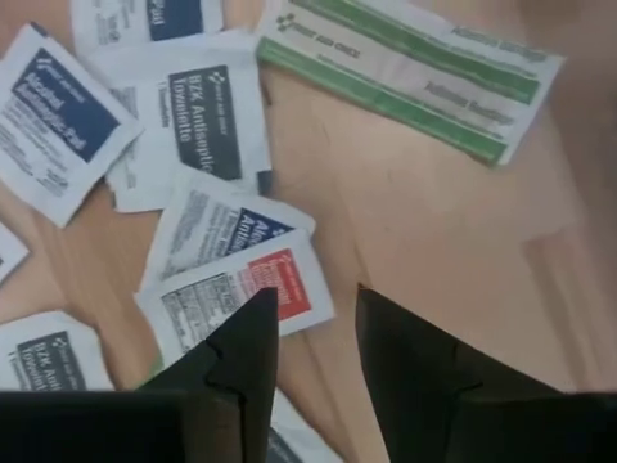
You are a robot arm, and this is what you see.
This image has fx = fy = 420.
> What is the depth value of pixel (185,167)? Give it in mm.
Somewhere near 137 mm.
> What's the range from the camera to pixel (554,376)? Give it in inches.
The camera is 5.6 in from pixel (554,376).
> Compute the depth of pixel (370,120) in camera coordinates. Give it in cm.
The depth is 13.6 cm.
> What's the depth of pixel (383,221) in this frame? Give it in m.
That's 0.139 m.
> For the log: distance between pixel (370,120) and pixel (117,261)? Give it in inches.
Close to 3.9 in.
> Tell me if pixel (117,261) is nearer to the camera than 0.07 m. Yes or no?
No
